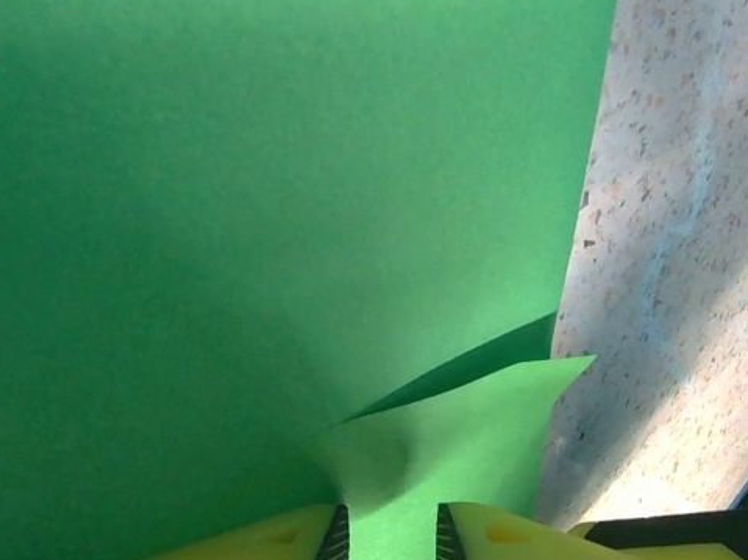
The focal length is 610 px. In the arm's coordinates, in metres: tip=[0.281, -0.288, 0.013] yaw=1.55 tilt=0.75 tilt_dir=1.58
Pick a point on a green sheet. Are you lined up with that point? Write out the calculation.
Green sheet: at (214, 187)
Where the gripper would land, going straight down: (368, 515)
Offset right in the picture ≈ -0.019 m
Offset up in the picture ≈ 0.056 m
Picture right, in the arm's axes = (cos(yaw), sin(yaw)) = (cos(1.55), sin(1.55)) = (0.021, 1.000)
Picture up, in the arm's axes = (-sin(yaw), cos(yaw)) = (-1.000, 0.021)
Move = offset right · picture right + offset up · picture up = -0.019 · (0.021, 1.000) + 0.056 · (-1.000, 0.021) = (-0.056, -0.018) m
Target = tip + move = (0.281, -0.288) + (-0.056, -0.018) = (0.225, -0.306) m
Length of the move = √((-0.056)² + (-0.018)²) = 0.059 m
Lined up (within 0.02 m)? 0.059 ≥ 0.02, so no
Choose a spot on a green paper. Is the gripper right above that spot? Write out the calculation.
Green paper: at (461, 445)
Where the gripper would land, going straight down: (368, 515)
Offset right in the picture ≈ 0.021 m
Offset up in the picture ≈ 0.003 m
Picture right, in the arm's axes = (cos(yaw), sin(yaw)) = (cos(1.55), sin(1.55)) = (0.021, 1.000)
Picture up, in the arm's axes = (-sin(yaw), cos(yaw)) = (-1.000, 0.021)
Move = offset right · picture right + offset up · picture up = 0.021 · (0.021, 1.000) + 0.003 · (-1.000, 0.021) = (-0.003, 0.021) m
Target = tip + move = (0.281, -0.288) + (-0.003, 0.021) = (0.278, -0.267) m
Length of the move = √((-0.003)² + 0.021²) = 0.021 m
Lined up (within 0.02 m)? 0.021 ≥ 0.02, so no
